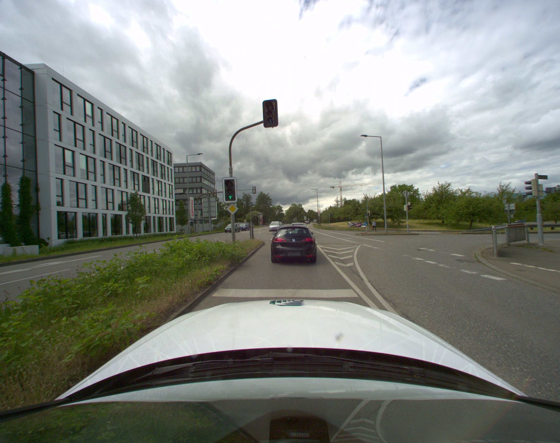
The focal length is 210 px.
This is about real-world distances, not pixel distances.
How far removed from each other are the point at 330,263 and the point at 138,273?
232 inches

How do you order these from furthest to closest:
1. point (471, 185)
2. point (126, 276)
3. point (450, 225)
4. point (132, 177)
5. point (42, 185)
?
point (471, 185) → point (450, 225) → point (132, 177) → point (42, 185) → point (126, 276)

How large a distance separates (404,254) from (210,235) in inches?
937

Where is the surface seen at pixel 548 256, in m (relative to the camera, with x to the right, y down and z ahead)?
(9.44, 1.28, 7.47)

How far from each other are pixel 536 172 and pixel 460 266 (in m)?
8.96

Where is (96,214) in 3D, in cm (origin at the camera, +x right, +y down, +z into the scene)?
(-2409, -71, 2695)

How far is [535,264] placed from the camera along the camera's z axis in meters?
6.37

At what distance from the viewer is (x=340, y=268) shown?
682 cm

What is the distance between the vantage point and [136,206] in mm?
26332

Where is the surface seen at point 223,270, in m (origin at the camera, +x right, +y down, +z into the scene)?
(-1.69, 1.37, 5.87)

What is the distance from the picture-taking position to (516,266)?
6.29 metres

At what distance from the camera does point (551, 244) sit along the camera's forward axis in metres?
10.5

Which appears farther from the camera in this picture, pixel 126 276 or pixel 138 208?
pixel 138 208

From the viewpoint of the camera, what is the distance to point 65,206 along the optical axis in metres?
23.0

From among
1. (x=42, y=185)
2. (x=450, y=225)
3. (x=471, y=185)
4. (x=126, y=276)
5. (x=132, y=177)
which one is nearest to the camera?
(x=126, y=276)

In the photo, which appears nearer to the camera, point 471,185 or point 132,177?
point 132,177

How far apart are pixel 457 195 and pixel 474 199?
19.5 feet

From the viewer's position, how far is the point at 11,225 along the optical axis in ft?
62.5

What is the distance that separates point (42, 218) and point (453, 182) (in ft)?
193

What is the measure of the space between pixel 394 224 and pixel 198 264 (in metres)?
43.8

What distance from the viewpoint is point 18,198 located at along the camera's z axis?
19.9 m

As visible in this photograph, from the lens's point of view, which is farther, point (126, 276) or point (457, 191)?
point (457, 191)

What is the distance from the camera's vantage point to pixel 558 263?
6468mm
